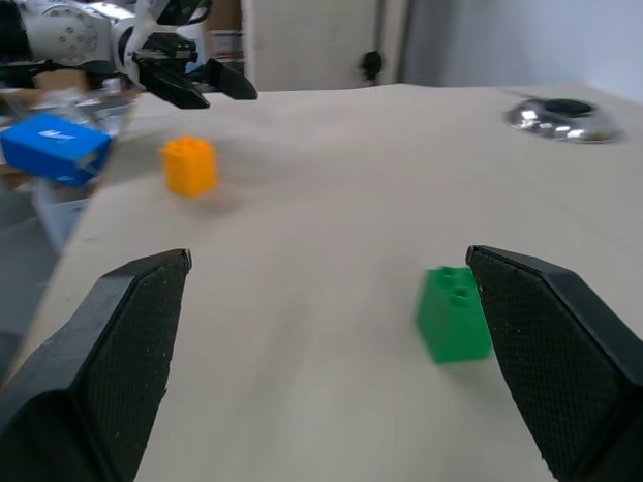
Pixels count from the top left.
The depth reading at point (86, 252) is 278 mm.
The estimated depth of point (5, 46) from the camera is 339 mm.
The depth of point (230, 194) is 351 mm.
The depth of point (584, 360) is 63 mm.
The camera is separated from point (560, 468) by 69 mm.
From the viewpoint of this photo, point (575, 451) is 66 mm away.
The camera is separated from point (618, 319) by 65 mm.
